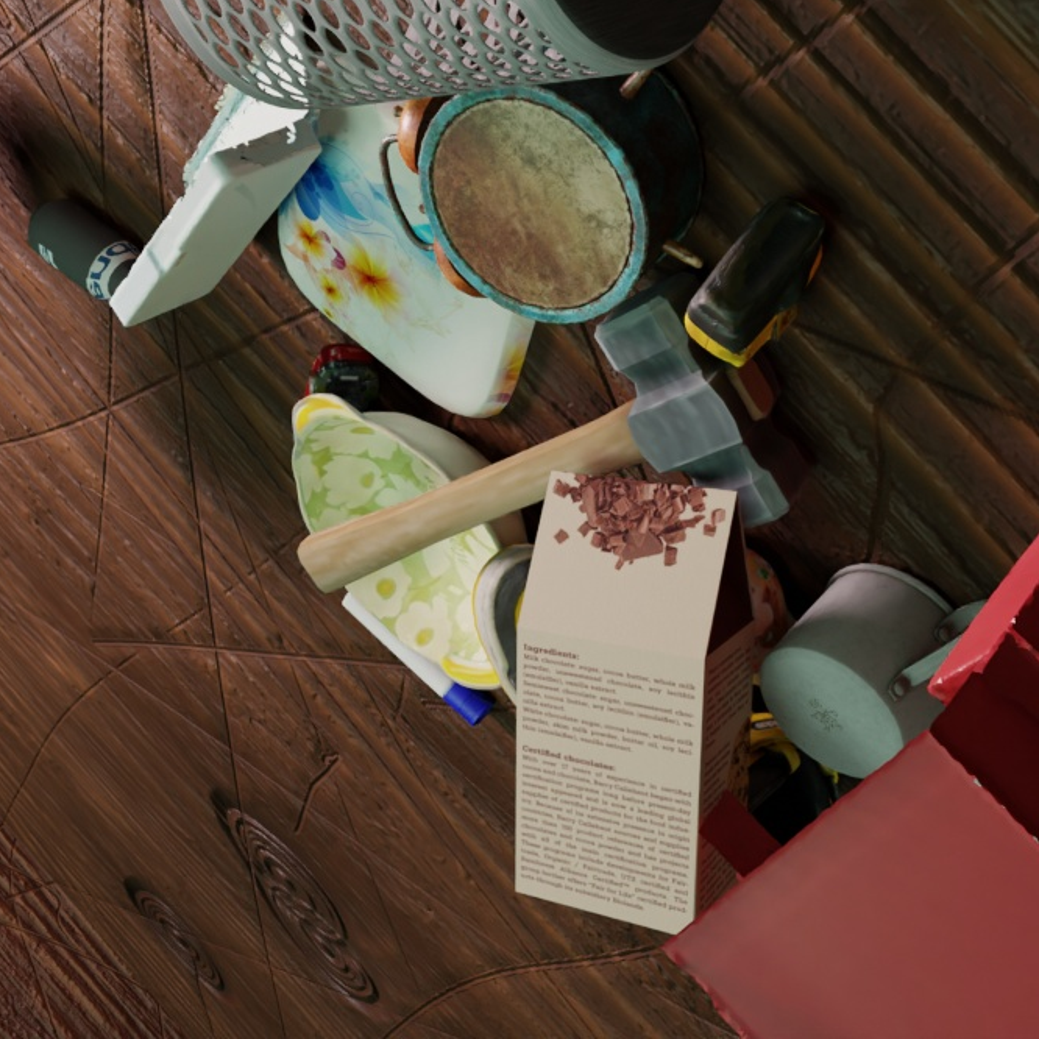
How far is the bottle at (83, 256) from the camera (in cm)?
101.2
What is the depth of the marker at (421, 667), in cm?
105.0
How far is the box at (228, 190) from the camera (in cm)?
80.4
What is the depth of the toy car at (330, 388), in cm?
90.8
